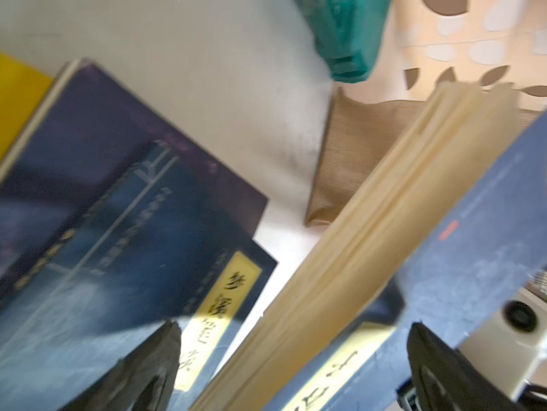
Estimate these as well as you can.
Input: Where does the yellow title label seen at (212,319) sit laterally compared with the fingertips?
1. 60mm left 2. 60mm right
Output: 1
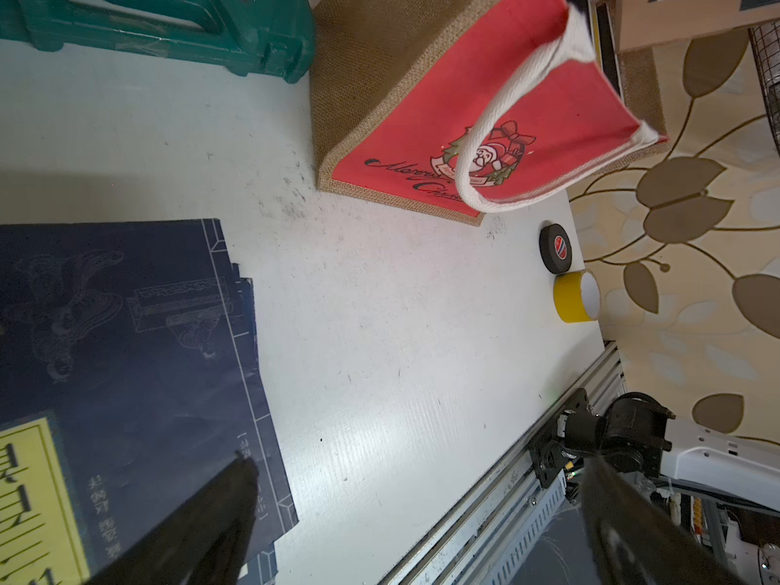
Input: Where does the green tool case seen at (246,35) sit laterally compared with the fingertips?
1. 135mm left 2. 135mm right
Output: 1
